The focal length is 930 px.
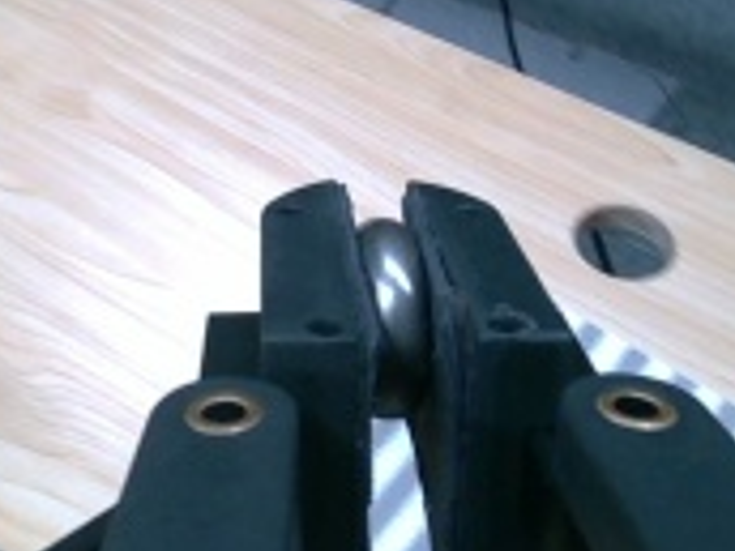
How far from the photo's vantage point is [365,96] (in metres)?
0.551

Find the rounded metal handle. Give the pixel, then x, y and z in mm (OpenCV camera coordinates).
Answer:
[386,284], at (2, 1, 94)

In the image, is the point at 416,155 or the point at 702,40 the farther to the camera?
the point at 702,40

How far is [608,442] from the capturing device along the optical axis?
0.068 m

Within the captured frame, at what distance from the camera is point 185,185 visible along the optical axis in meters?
0.506

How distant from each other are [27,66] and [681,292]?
16.07 inches

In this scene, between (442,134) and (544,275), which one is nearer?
(544,275)

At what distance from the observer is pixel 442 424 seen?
8.6 cm

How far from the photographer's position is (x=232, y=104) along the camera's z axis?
546 millimetres

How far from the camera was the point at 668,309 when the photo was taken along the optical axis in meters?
0.456

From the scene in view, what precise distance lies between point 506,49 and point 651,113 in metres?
0.265

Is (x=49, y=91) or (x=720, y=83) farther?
(x=720, y=83)

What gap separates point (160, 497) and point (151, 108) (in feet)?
1.677

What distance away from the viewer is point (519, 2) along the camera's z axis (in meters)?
1.669

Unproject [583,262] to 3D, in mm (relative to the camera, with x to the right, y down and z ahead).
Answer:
(106, -7, 474)

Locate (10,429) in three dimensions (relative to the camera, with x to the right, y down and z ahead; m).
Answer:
(-0.161, 0.069, 0.414)

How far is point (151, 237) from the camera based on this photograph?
0.483 metres

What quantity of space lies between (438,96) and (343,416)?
490mm
